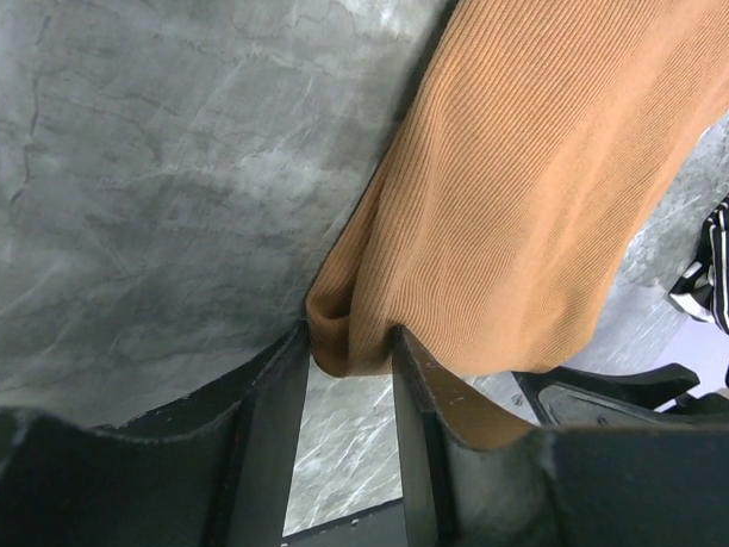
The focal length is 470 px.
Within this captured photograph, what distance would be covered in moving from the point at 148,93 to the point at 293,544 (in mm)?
221

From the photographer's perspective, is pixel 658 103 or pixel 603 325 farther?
pixel 603 325

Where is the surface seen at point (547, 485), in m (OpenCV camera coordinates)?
(0.012, 0.014, 0.031)

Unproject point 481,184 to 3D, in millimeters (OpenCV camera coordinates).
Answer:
(35, -27, 140)

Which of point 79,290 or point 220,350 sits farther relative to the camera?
point 220,350

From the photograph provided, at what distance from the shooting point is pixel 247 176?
0.11 m

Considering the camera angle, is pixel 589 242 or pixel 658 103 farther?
pixel 589 242

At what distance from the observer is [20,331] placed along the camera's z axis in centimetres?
9.7

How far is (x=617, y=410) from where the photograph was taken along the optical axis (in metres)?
0.24

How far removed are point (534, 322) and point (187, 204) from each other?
17.2cm

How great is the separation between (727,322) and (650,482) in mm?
568

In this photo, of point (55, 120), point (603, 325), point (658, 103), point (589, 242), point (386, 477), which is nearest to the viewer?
point (55, 120)

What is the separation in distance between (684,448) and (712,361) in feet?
2.46

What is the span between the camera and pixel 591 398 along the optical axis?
0.24 metres

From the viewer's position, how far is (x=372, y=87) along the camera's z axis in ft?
0.39

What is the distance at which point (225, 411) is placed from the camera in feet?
0.26

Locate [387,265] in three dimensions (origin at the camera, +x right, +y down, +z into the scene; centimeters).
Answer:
(0.7, -0.2, 13.3)

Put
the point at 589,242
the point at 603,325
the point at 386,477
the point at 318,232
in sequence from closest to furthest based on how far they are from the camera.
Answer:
the point at 318,232, the point at 589,242, the point at 386,477, the point at 603,325

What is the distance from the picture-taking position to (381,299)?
0.453 ft

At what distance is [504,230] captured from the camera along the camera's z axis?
0.16 meters

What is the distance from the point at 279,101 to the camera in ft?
0.35

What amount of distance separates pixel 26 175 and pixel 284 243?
0.196ft

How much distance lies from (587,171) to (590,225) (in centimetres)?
3.7
